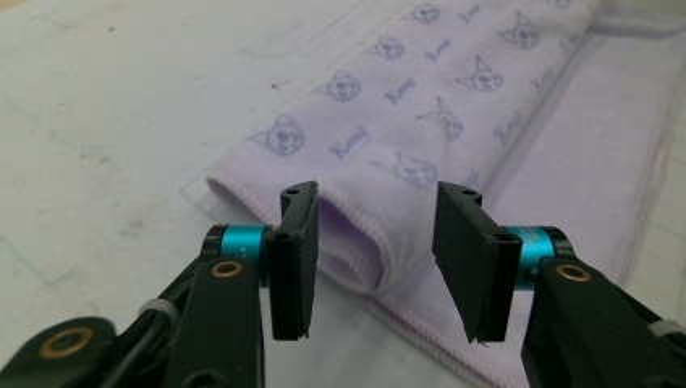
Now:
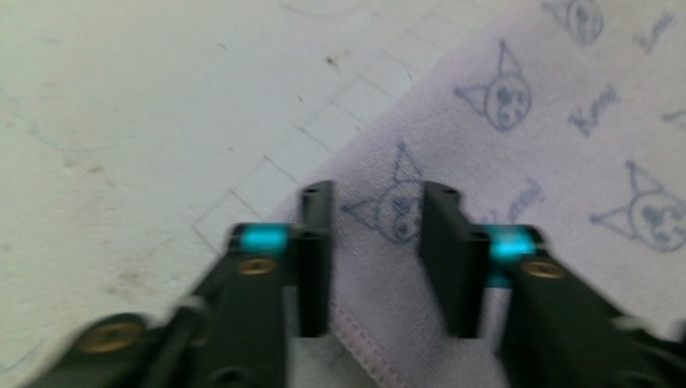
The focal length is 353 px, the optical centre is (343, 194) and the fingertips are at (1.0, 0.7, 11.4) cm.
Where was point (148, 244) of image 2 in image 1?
[148, 204]
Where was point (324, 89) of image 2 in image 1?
[270, 104]
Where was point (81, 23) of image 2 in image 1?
[83, 61]
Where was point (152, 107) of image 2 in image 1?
[145, 118]
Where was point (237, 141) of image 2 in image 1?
[209, 138]
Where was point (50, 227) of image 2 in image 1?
[74, 197]
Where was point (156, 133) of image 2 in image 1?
[149, 135]
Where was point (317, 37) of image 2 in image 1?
[265, 71]
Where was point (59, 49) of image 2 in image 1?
[66, 79]
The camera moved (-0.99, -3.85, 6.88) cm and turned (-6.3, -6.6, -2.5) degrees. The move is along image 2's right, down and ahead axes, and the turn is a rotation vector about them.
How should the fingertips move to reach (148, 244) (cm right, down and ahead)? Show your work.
Match in image 1: (148, 204)
Lens distortion: small
Without the rotation = (148, 204) rotated by (6.3, 6.6, 2.5) degrees = (198, 158)
Shift in y = 158 - 244 = -86 px
Pixels from centre = 158 - 194 = -36 px
Depth = (focal length · move down - pixels from centre · move ahead) / shift = (353 · (-3.85) - (-36) · 6.88) / (-86) = (-1359.05 - (-247.68)) / (-86) = -1111.37 / (-86) = 12.9 cm
Right of the camera = (x - centre x) · depth / focal length = (148 - 343) · 12.9 / 353 = -7.1 cm
Down from the camera = (y - centre y) · depth / focal length = (244 - 194) · 12.9 / 353 = 1.8 cm
From the fingertips = (right, down, depth) - fingertips = (-7.1, 1.8, 12.9) - (1.0, 0.7, 11.4) = (-8.1, 1.1, 1.5) cm
Would the fingertips close on that exact spot? no
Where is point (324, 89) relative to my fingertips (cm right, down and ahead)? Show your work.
Match in image 1: (270, 104)
Lens distortion: small
Without the rotation = (270, 104) rotated by (6.3, 6.6, 2.5) degrees = (315, 61)
Shift in y = 61 - 89 = -28 px
Pixels from centre = 61 - 194 = -133 px
Depth = (focal length · move down - pixels from centre · move ahead) / shift = (353 · (-3.85) - (-133) · 6.88) / (-28) = (-1359.05 - (-915.04)) / (-28) = -444.01 / (-28) = 15.9 cm
Right of the camera = (x - centre x) · depth / focal length = (324 - 343) · 15.9 / 353 = -0.9 cm
Down from the camera = (y - centre y) · depth / focal length = (89 - 194) · 15.9 / 353 = -4.7 cm
From the fingertips = (right, down, depth) - fingertips = (-0.9, -4.7, 15.9) - (1.0, 0.7, 11.4) = (-1.9, -5.4, 4.5) cm
Would the fingertips close on that exact spot? no
